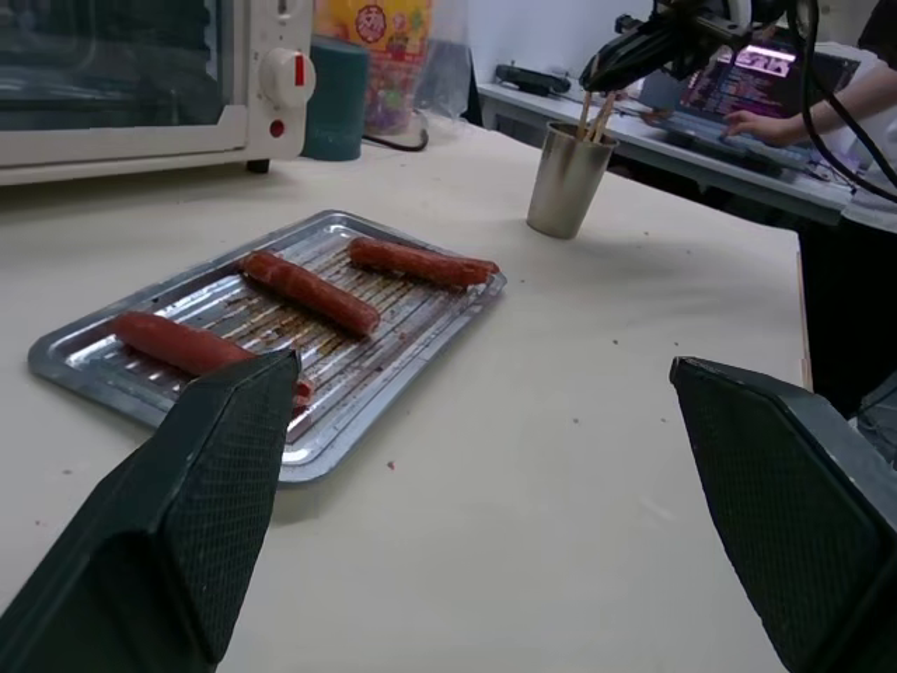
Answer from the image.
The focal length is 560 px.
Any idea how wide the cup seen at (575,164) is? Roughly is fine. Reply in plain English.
Something like 49 mm.
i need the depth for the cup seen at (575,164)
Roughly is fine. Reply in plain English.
It's 441 mm away.
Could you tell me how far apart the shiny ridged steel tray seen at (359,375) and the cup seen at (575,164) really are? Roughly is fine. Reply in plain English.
Looks like 289 mm.
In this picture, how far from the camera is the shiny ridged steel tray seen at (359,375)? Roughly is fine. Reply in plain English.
About 246 mm from the camera.
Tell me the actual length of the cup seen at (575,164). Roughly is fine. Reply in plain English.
Approximately 79 mm.
